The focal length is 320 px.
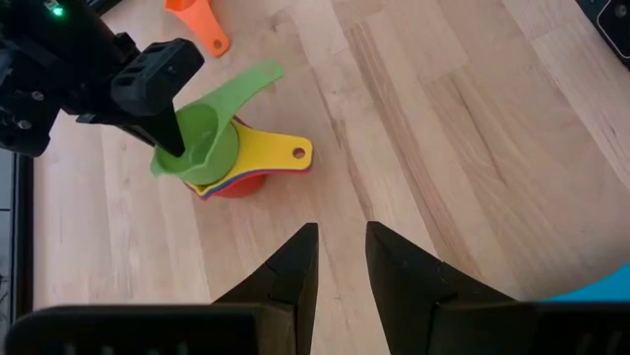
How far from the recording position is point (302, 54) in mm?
358

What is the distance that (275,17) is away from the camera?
0.387 m

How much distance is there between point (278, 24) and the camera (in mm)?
382

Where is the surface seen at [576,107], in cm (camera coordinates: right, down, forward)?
(20.4, -5.7, 24.7)

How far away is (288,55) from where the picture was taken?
366 mm

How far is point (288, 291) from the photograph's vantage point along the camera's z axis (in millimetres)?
60

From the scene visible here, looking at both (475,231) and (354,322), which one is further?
(354,322)

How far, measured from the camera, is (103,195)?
43.8 centimetres

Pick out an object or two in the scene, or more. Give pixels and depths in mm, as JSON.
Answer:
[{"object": "green measuring cup", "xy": [201, 143], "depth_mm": 281}]

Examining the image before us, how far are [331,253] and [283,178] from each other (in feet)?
0.303

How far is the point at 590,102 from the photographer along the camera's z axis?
24.5cm

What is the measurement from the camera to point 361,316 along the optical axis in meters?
0.277

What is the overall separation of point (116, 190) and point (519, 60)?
489 mm

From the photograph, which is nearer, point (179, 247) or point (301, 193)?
point (301, 193)

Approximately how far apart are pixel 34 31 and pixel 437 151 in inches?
11.66

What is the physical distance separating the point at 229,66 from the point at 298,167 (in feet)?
0.668

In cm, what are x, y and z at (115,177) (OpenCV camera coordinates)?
(-28.0, -0.5, 43.8)

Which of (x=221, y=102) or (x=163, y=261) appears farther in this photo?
(x=163, y=261)
